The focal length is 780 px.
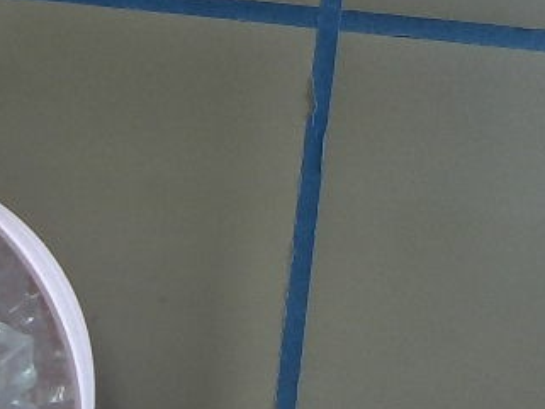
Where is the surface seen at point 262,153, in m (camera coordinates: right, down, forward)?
(-0.005, -0.024, 0.366)

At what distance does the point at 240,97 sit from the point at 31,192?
4.28 inches

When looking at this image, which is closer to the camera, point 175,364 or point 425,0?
point 425,0

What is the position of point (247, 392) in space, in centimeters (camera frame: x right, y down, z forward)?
(-1.2, 8.7, 37.6)

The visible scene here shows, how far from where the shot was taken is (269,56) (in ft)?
1.19

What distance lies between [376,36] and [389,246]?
3.86 inches

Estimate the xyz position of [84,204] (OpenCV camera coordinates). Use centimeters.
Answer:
(-8.9, 0.0, 37.4)

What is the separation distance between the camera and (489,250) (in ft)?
1.19

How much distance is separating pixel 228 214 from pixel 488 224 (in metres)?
0.12

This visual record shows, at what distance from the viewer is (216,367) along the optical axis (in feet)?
1.24

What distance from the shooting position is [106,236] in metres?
0.37

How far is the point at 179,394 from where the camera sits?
0.38 metres

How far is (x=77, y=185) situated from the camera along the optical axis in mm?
374

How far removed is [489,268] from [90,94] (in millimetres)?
203

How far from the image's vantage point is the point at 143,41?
36.5 centimetres

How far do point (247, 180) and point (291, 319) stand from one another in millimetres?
68

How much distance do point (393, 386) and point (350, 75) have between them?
145 mm

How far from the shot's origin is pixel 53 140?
14.67 inches

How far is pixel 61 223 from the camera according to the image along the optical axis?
376 millimetres
